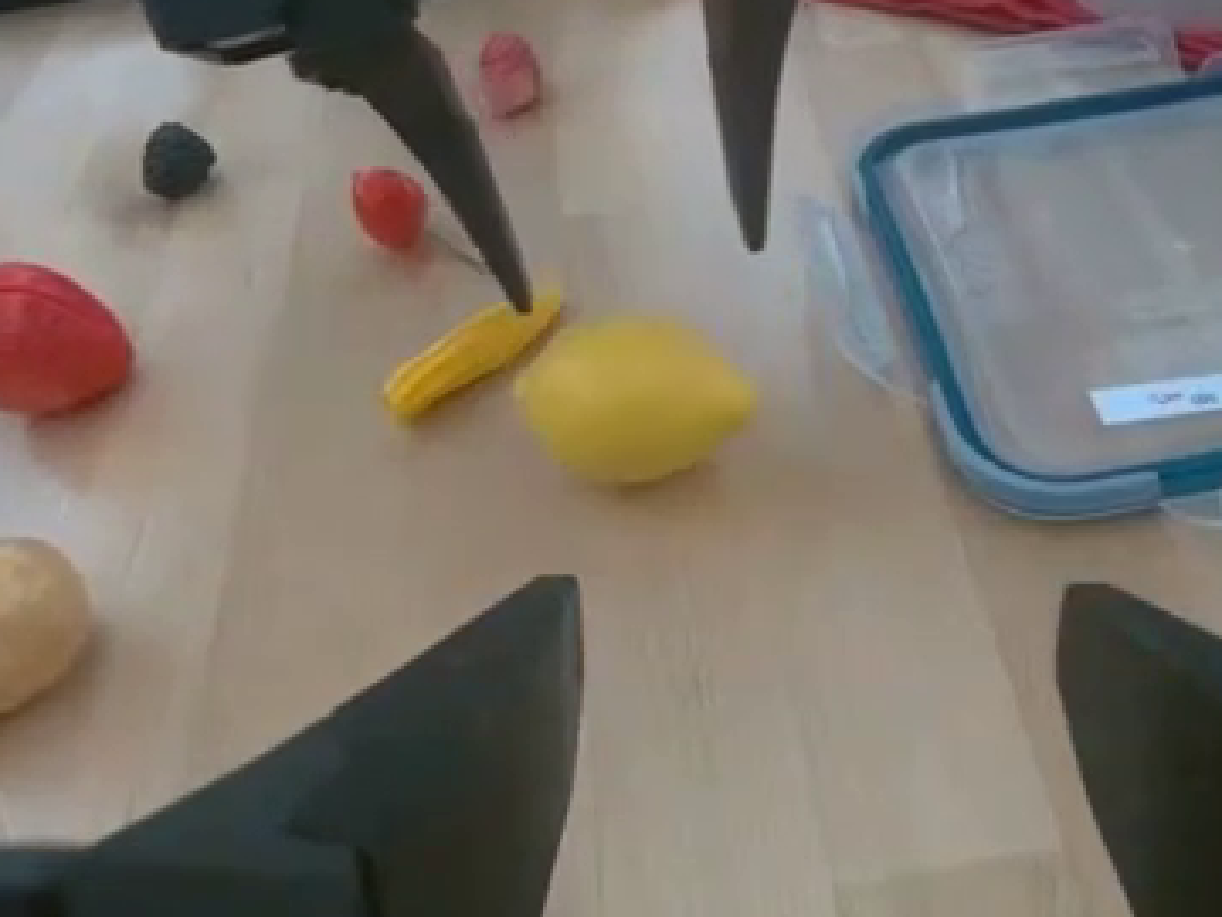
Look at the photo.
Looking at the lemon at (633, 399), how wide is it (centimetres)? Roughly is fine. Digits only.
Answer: 5
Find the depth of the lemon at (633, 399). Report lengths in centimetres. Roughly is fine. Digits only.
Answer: 27
